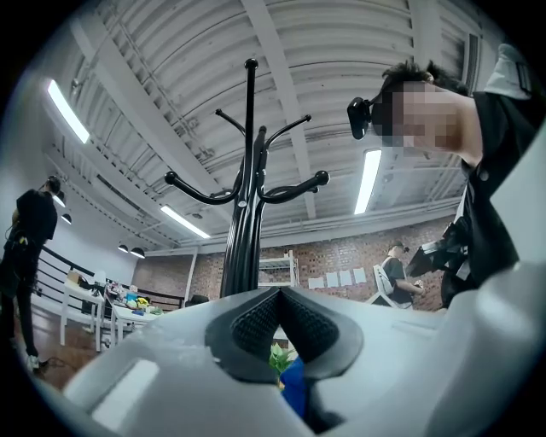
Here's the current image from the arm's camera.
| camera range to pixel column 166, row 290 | 3.15 m |
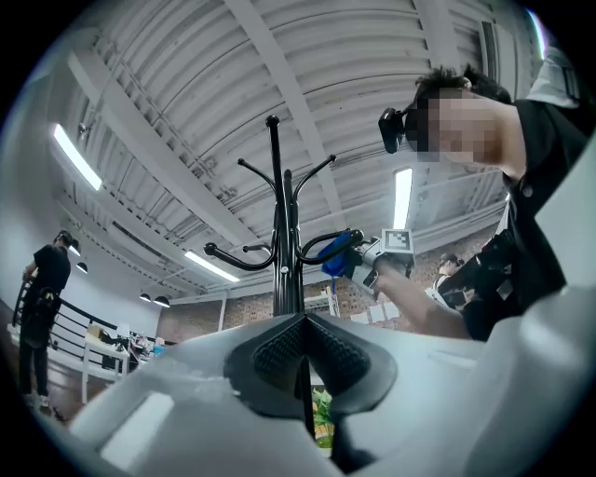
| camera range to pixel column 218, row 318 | 3.32 m |
